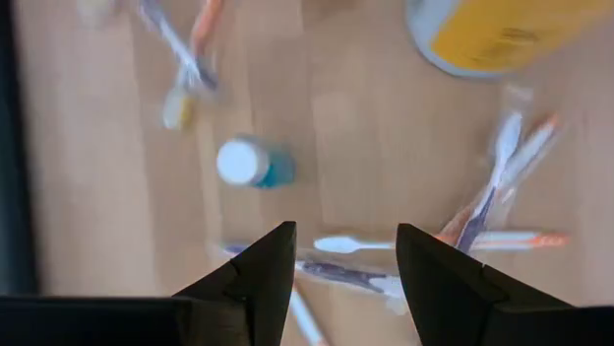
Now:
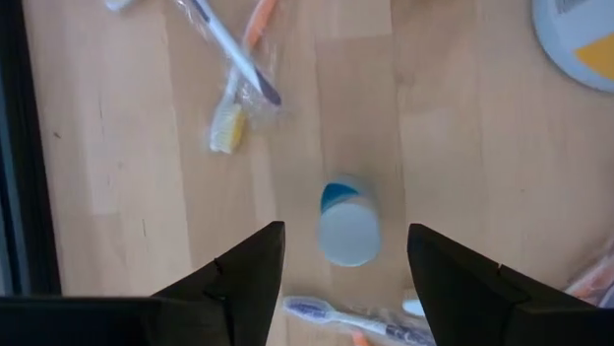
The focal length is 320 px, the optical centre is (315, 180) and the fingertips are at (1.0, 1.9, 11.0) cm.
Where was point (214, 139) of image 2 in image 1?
[166, 118]
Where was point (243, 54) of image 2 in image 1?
[189, 53]
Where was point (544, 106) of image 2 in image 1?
[418, 88]
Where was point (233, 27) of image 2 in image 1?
[183, 32]
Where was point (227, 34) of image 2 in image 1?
[178, 38]
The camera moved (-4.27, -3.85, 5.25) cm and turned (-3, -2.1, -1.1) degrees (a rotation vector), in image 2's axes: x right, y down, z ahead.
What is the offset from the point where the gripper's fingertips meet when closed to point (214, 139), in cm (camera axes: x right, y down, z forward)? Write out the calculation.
Same point in image 1: (166, 118)
Lens distortion: small
Corrected for the turn = (166, 118) rotated by (3, 2.1, 1.1) degrees = (180, 99)
Shift in y = 99 - 139 = -40 px
Pixels from centre = 99 - 180 = -81 px
Depth = (focal length * move down - pixels from centre * move ahead) / shift = (320 * (-3.85) - (-81) * 5.25) / (-40) = (-1232 - (-425.25)) / (-40) = -806.75 / (-40) = 20.2 cm
Right of the camera = (x - centre x) * depth / focal length = (214 - 315) * 20.2 / 320 = -6.4 cm
Down from the camera = (y - centre y) * depth / focal length = (139 - 180) * 20.2 / 320 = -2.6 cm
From the fingertips = (right, down, depth) - fingertips = (-6.4, -2.6, 20.2) - (1.0, 1.9, 11.0) = (-7.4, -4.5, 9.2) cm
Would the fingertips close on that exact spot? no
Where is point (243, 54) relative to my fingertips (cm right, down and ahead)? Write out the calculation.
Same point in image 1: (189, 53)
Lens distortion: small
Corrected for the turn = (189, 53) rotated by (3, 2.1, 1.1) degrees = (202, 33)
Shift in x = 202 - 243 = -41 px
Pixels from centre = 202 - 315 = -113 px
Depth = (focal length * move right - pixels from centre * move ahead) / shift = (320 * (-4.27) - (-113) * 5.25) / (-41) = (-1366.4 - (-593.25)) / (-41) = -773.15 / (-41) = 18.9 cm
Right of the camera = (x - centre x) * depth / focal length = (243 - 315) * 18.9 / 320 = -4.3 cm
Down from the camera = (y - centre y) * depth / focal length = (54 - 180) * 18.9 / 320 = -7.4 cm
From the fingertips = (right, down, depth) - fingertips = (-4.3, -7.4, 18.9) - (1.0, 1.9, 11.0) = (-5.3, -9.3, 7.9) cm
Would the fingertips close on that exact spot? no
